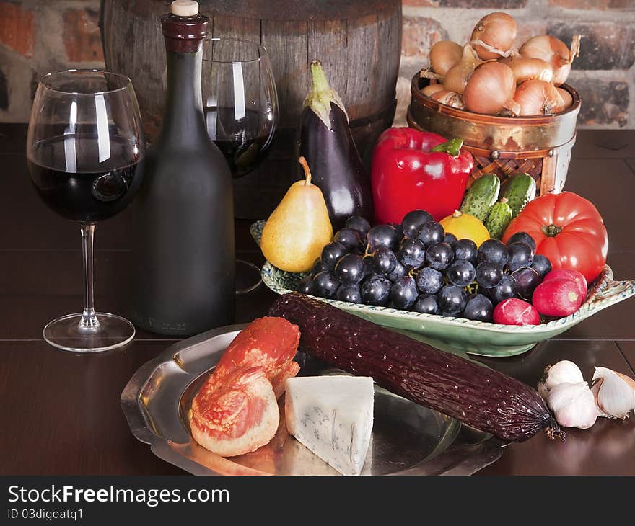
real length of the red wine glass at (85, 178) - 0.7 feet
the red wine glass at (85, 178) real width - 0.3 feet
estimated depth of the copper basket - 4.4 feet
